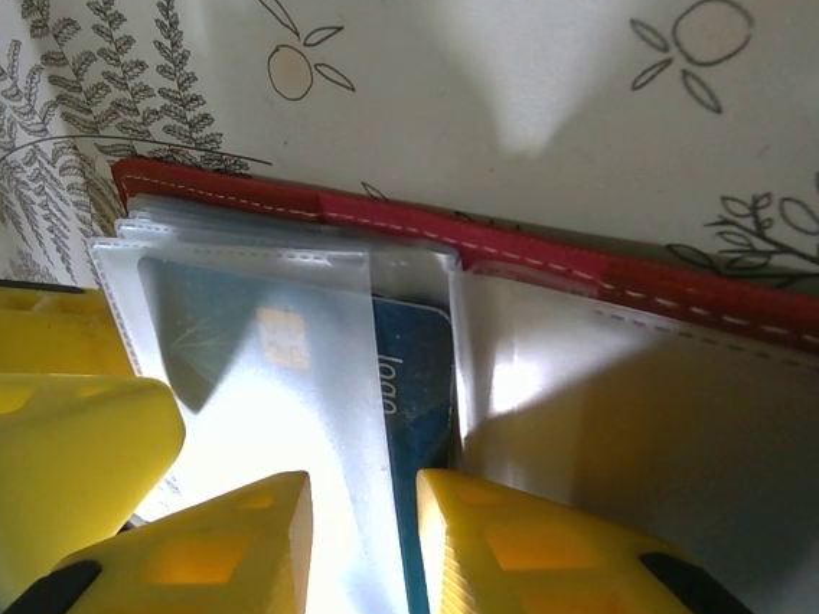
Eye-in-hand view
offset to the blue card @ (413,369), gripper frame:
Right: 6 millimetres, up: 25 millimetres, forward: 0 millimetres.
the dark card @ (219,327) L/R:
Left.
depth reading for the dark card @ (219,327):
102 millimetres.
EE-frame vertical error the dark card @ (219,327):
Up: 21 millimetres.
